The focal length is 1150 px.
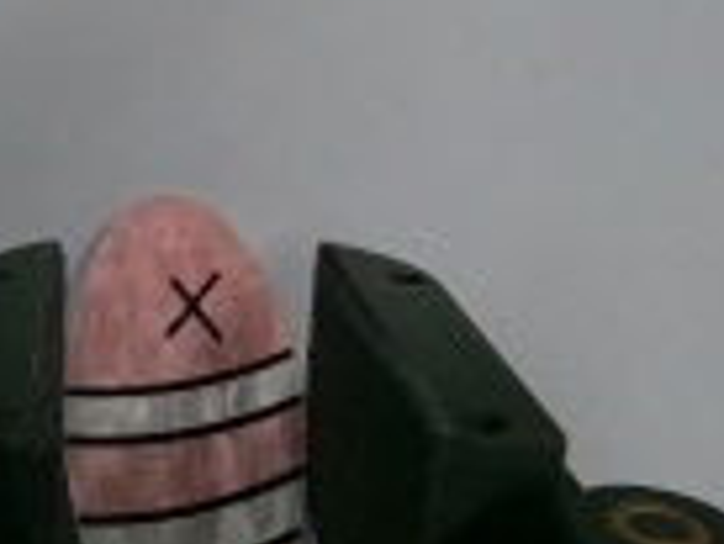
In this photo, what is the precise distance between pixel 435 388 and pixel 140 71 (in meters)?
0.064

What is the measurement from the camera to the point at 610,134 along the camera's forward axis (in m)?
0.138

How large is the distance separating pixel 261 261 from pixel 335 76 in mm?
31

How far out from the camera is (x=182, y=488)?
94mm

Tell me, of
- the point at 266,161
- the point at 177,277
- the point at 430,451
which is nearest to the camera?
the point at 430,451

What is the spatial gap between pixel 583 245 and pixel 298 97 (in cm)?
3.5

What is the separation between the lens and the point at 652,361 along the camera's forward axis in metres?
0.130

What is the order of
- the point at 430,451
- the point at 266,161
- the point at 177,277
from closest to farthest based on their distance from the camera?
the point at 430,451
the point at 177,277
the point at 266,161

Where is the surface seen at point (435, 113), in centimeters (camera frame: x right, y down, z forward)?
(0.8, -1.8, 13.4)

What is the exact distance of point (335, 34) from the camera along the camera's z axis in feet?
0.443

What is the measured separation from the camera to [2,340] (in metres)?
0.081

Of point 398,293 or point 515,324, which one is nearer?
point 398,293

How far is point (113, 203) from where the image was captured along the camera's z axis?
0.402 ft

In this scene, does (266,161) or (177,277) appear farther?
(266,161)

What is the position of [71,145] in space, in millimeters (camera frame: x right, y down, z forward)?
(-32, -14, 124)

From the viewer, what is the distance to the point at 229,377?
9.8 centimetres

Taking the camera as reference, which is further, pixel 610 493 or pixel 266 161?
pixel 266 161

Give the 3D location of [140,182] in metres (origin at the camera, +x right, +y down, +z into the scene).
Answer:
(-0.024, -0.010, 0.124)

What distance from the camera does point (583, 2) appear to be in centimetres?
14.3

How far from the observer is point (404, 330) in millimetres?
89

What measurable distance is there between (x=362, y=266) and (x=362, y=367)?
1.2 centimetres

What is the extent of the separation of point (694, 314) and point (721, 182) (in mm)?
16
